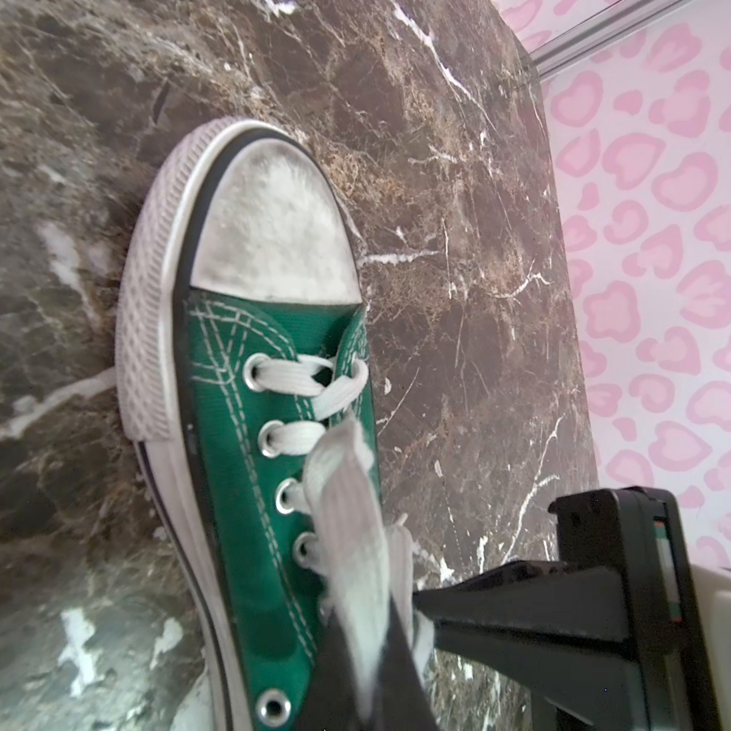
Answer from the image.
Operator: Would the tool's pointing direction hit within 5 centimetres of the shoe at x=234, y=443? (Y/N)
Robot: Y
Operator: How far is the shoe at x=234, y=443 in front of your fingers, counting only the direction they point?
Robot: ~2.6 centimetres
